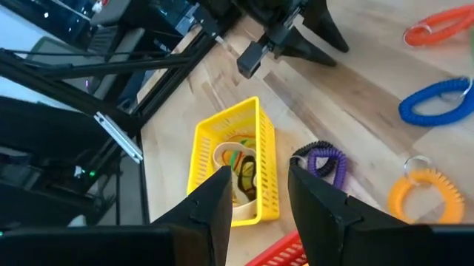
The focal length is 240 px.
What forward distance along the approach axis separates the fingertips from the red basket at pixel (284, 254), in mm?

65 mm

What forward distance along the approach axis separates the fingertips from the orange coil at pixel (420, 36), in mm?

177 mm

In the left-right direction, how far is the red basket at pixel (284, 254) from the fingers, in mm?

27 mm to the right

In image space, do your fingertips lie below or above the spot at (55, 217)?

above

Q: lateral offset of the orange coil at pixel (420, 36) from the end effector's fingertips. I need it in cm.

17.8 cm to the right

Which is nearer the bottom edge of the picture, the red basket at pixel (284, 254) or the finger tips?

the red basket at pixel (284, 254)

